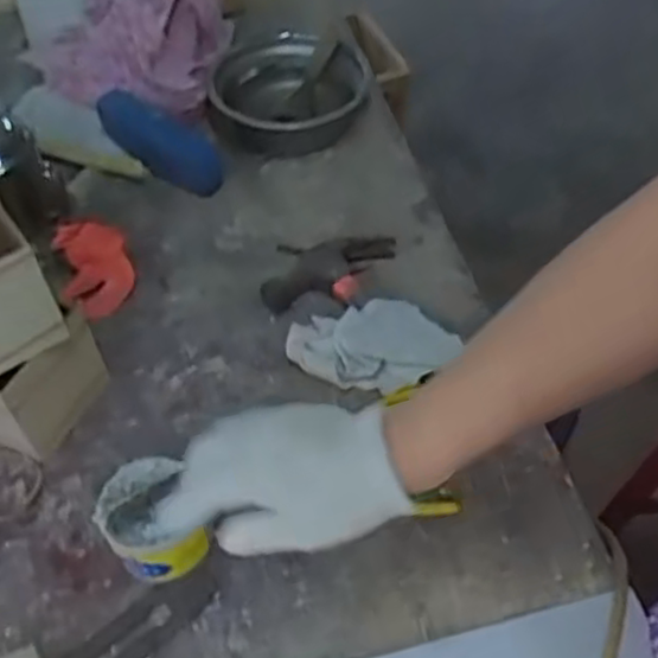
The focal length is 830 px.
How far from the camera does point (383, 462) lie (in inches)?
19.07

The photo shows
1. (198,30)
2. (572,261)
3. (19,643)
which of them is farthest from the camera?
(198,30)

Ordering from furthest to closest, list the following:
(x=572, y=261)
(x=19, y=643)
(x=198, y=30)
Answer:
1. (x=198, y=30)
2. (x=19, y=643)
3. (x=572, y=261)

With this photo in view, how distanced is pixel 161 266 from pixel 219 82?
0.784 ft

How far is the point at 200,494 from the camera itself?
490 millimetres

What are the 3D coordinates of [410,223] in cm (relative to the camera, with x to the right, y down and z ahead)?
(8.1, -10.3, 84.1)

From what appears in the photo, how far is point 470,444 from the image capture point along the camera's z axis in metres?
0.466

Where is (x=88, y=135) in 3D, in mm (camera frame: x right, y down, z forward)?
(-279, -221, 976)

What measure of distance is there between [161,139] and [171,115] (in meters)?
0.033

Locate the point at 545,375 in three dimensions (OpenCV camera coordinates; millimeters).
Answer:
(117, 26, 451)

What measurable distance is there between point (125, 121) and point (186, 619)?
523 millimetres

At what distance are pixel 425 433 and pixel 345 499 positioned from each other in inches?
2.50

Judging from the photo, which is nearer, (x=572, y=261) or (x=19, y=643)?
(x=572, y=261)

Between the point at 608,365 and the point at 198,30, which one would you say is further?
the point at 198,30

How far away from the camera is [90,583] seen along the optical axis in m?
0.625

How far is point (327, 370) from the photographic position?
72.3 cm

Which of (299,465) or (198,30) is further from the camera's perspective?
(198,30)

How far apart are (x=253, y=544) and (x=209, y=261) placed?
1.265ft

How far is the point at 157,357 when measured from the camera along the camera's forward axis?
2.503 ft

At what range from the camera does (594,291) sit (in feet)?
1.438

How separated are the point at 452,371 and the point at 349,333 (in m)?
0.257

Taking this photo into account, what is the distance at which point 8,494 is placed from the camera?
674 mm

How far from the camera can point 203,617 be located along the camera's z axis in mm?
605
